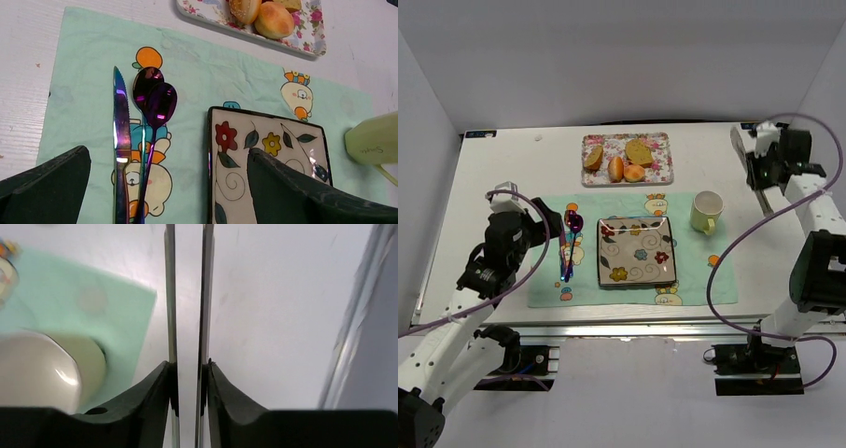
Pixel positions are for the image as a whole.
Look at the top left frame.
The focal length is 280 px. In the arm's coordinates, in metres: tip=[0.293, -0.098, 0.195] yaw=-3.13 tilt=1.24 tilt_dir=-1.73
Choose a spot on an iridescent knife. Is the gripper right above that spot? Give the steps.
Iridescent knife: pixel (121, 162)
Where the gripper would land: (99, 184)
Gap right in the image ≈ 0.022 m
Gap up in the image ≈ 0.025 m
Image right, in the arm's axes = (cos(yaw), sin(yaw)) = (cos(-3.13), sin(-3.13)) = (-1.000, -0.012)
Image up, in the arm's axes = (-sin(yaw), cos(yaw)) = (0.012, -1.000)
Move = gap right * image right + gap up * image up = 0.022 * (-1.000, -0.012) + 0.025 * (0.012, -1.000) = (-0.022, -0.025) m
Target = tip + move = (0.293, -0.098) + (-0.022, -0.025) = (0.271, -0.123) m
Length of the move = sqrt((-0.022)^2 + (-0.025)^2) = 0.033 m
Lined up (within 0.02 m)? 0.033 >= 0.02, so no
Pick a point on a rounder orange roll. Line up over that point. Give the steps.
Rounder orange roll: pixel (273, 19)
Where the gripper would land: (99, 184)
Gap right in the image ≈ 0.229 m
Gap up in the image ≈ 0.251 m
Image right, in the arm's axes = (cos(yaw), sin(yaw)) = (cos(-3.13), sin(-3.13)) = (-1.000, -0.012)
Image up, in the arm's axes = (-sin(yaw), cos(yaw)) = (0.012, -1.000)
Move = gap right * image right + gap up * image up = 0.229 * (-1.000, -0.012) + 0.251 * (0.012, -1.000) = (-0.226, -0.254) m
Target = tip + move = (0.293, -0.098) + (-0.226, -0.254) = (0.067, -0.352) m
Length of the move = sqrt((-0.226)^2 + (-0.254)^2) = 0.340 m
Lined up before moving (within 0.02 m)? 0.340 >= 0.02, so no
